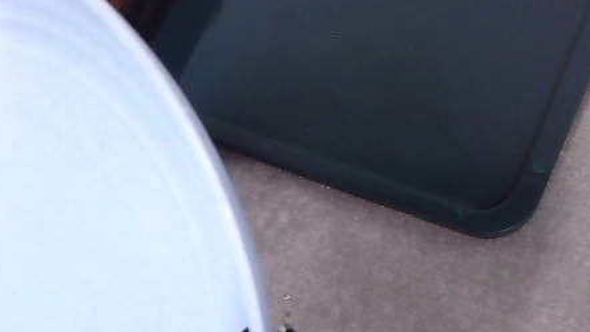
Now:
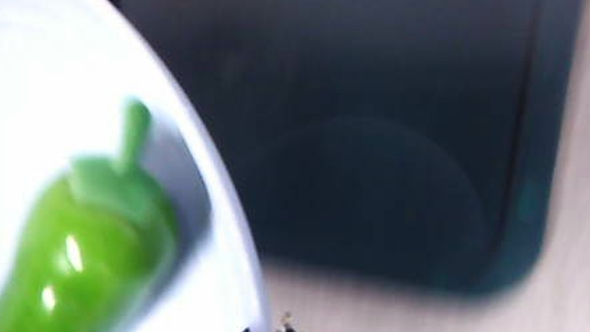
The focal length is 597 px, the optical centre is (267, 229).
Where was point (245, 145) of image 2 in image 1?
[330, 94]
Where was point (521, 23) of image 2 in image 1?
[557, 61]
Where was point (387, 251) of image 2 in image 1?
[423, 190]
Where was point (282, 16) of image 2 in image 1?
[386, 13]
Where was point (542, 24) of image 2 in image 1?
[571, 66]
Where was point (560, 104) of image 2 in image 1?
[571, 117]
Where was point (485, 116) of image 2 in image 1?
[519, 114]
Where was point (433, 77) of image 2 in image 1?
[488, 81]
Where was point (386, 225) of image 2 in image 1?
[427, 172]
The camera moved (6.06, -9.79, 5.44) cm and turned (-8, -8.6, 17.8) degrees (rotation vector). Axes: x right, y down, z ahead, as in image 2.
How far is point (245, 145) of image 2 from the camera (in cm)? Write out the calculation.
Same point in image 1: (330, 94)
Lens distortion: small
Corrected for the turn = (330, 94) rotated by (8, 8.6, -17.8) degrees = (365, -28)
Shift in y = -28 − 145 = -173 px
Pixels from centre = -28 − 229 = -257 px
Depth = (focal length × move down − pixels from centre × move ahead) / shift = (597 × (-9.79) − (-257) × 5.44) / (-173) = (-5844.63 − (-1398.08)) / (-173) = -4446.55 / (-173) = 25.7 cm
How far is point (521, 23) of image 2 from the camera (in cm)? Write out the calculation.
Same point in image 1: (557, 61)
Lens distortion: small
Corrected for the turn = (557, 61) rotated by (8, 8.6, -17.8) degrees = (608, -162)
Shift in y = -162 − 23 = -185 px
Pixels from centre = -162 − 229 = -391 px
Depth = (focal length × move down − pixels from centre × move ahead) / shift = (597 × (-9.79) − (-391) × 5.44) / (-185) = (-5844.63 − (-2127.04)) / (-185) = -3717.59 / (-185) = 20.1 cm
